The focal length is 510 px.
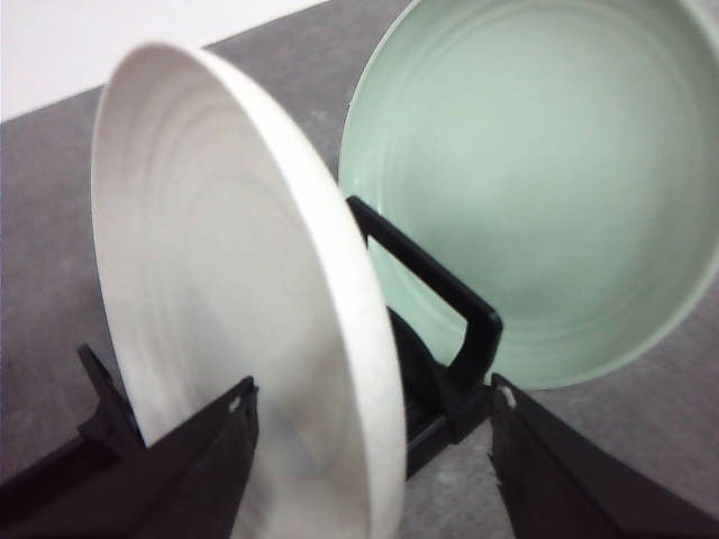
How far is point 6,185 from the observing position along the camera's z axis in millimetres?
498

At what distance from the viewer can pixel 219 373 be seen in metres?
0.23

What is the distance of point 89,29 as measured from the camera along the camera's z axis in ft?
1.78

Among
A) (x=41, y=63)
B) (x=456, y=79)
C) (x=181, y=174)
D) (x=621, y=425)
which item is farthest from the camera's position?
(x=41, y=63)

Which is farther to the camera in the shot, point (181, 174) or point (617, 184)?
point (617, 184)

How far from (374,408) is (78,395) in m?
0.30

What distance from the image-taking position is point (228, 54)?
651 millimetres

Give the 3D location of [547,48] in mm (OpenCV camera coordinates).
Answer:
(80, -102, 238)

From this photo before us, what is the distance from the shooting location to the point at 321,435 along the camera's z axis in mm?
173

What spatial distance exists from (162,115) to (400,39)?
0.439 ft

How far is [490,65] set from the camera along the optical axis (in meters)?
0.26

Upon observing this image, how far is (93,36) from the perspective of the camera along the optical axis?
1.804 feet

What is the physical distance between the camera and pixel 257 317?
0.621 feet

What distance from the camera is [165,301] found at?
0.833 feet

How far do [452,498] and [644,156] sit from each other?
0.20m

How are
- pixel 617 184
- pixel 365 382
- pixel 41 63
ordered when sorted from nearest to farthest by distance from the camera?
pixel 365 382
pixel 617 184
pixel 41 63

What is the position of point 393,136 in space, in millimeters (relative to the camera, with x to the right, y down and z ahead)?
(11, -77, 297)

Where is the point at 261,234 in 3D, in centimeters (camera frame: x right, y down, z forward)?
(-3.9, -1.2, 17.5)

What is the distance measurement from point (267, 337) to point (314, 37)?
59.6 centimetres

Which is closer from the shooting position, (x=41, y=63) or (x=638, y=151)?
(x=638, y=151)

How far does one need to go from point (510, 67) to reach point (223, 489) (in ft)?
0.75

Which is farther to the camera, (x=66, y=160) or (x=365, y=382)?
(x=66, y=160)

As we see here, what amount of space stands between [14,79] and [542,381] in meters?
0.59
